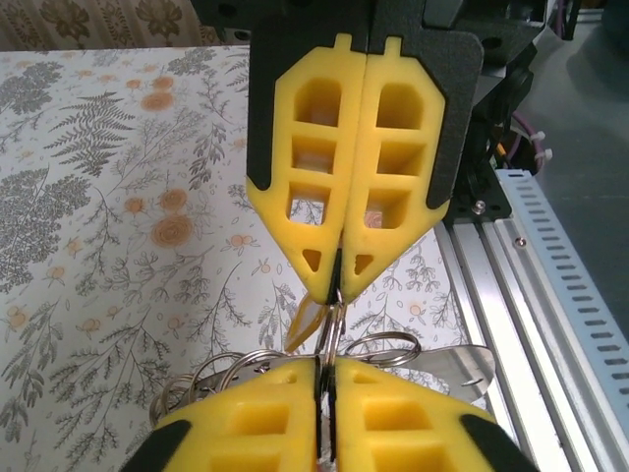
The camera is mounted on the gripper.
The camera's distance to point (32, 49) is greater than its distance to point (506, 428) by 0.554 m.
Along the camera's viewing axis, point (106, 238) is 0.364 m out.
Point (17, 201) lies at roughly 0.390 m from the camera.
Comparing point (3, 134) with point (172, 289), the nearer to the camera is point (172, 289).
